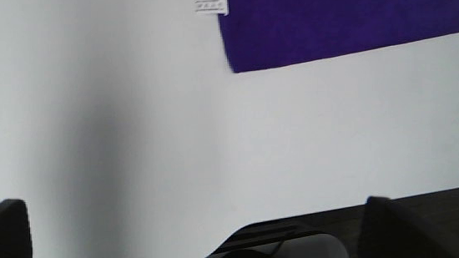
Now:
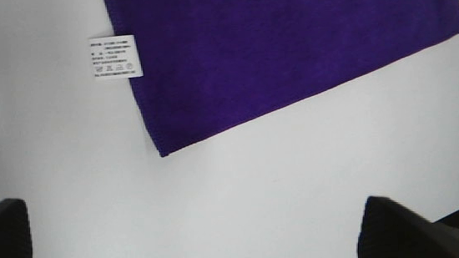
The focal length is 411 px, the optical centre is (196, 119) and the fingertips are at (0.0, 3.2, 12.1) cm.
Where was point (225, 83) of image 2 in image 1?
[287, 31]
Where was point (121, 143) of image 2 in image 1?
[207, 59]
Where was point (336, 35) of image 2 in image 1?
[380, 9]
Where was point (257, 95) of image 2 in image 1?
[311, 44]
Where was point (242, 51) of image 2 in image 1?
[302, 9]
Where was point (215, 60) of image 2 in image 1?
[281, 12]
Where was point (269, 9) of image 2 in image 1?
out of view
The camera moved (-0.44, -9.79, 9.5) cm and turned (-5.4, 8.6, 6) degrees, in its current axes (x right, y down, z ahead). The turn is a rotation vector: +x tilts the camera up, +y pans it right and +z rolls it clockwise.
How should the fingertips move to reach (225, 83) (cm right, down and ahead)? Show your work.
Match in image 1: (287, 31)
Lens distortion: small
Corrected for the turn = (287, 31) rotated by (5.4, -8.6, -6) degrees = (214, -14)
Disparity in y = -14 − 83 = -97 px
Pixels from centre = -14 − 119 = -133 px
Depth = (focal length × move down − pixels from centre × move ahead) / disparity = (411 × (-9.79) − (-133) × 9.5) / (-97) = (-4023.69 − (-1263.5)) / (-97) = -2760.19 / (-97) = 28.5 cm
Right of the camera = (x − centre x) × depth / focal length = (225 − 196) × 28.5 / 411 = 2.0 cm
Down from the camera = (y − centre y) × depth / focal length = (83 − 119) × 28.5 / 411 = -2.5 cm
From the fingertips = (right, down, depth) − fingertips = (2.0, -2.5, 28.5) − (0.0, 3.2, 12.1) = (2.0, -5.7, 16.4) cm
Between the fingers? no
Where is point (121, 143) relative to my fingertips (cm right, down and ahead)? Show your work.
Match in image 1: (207, 59)
Lens distortion: small
Corrected for the turn = (207, 59) rotated by (5.4, -8.6, -6) degrees = (136, 21)
Disparity in y = 21 − 143 = -122 px
Pixels from centre = 21 − 119 = -98 px
Depth = (focal length × move down − pixels from centre × move ahead) / disparity = (411 × (-9.79) − (-98) × 9.5) / (-122) = (-4023.69 − (-931)) / (-122) = -3092.69 / (-122) = 25.3 cm
Right of the camera = (x − centre x) × depth / focal length = (121 − 196) × 25.3 / 411 = -4.6 cm
Down from the camera = (y − centre y) × depth / focal length = (143 − 119) × 25.3 / 411 = 1.5 cm
From the fingertips = (right, down, depth) − fingertips = (-4.6, 1.5, 25.3) − (0.0, 3.2, 12.1) = (-4.6, -1.7, 13.2) cm
Between the fingers? no
